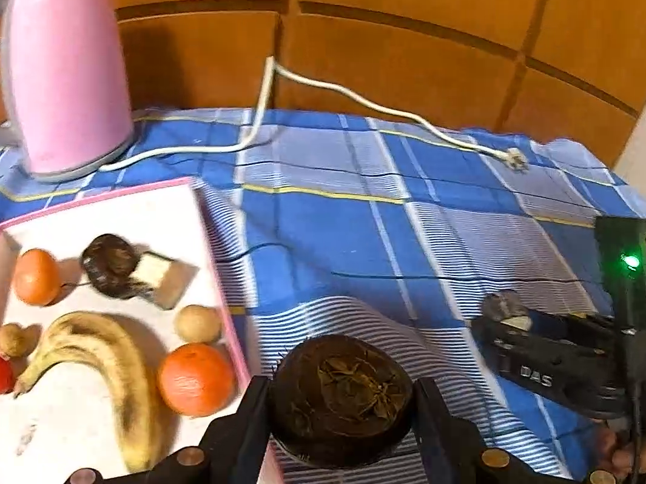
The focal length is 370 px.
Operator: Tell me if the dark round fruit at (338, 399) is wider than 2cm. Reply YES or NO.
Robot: YES
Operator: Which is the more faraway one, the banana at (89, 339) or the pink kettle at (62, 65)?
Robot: the pink kettle
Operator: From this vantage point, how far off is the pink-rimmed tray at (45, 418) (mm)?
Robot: around 158mm
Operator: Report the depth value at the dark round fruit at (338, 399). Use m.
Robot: around 0.103m
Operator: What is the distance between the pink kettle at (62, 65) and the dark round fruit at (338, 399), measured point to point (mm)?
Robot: around 375mm
